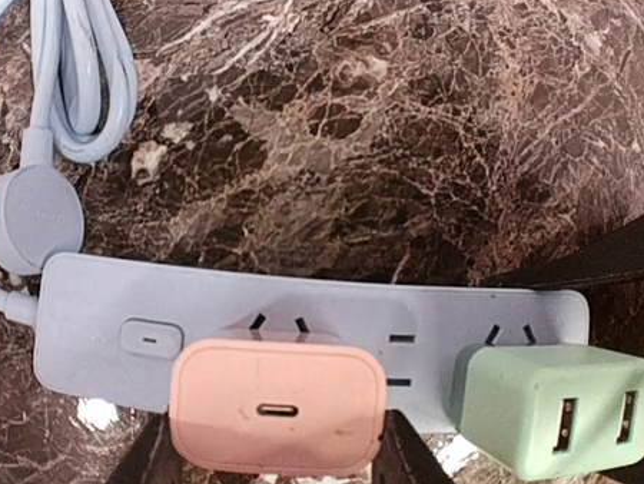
Is the green USB plug at 553,404 at a smaller or larger distance from the camera than the light blue power strip at 112,312? Say closer or farther. Format: JSON

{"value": "closer"}

Is the light blue power strip at 112,312 on the right-hand or left-hand side of the pink plug at 275,404 in this picture? Format: JSON

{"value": "left"}

The green USB plug at 553,404 must be brought in line with the gripper. Does it move left or right in the image? Format: JSON

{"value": "left"}

Compared with the pink plug at 275,404, is the light blue power strip at 112,312 farther from the camera or closer to it? Format: JSON

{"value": "farther"}

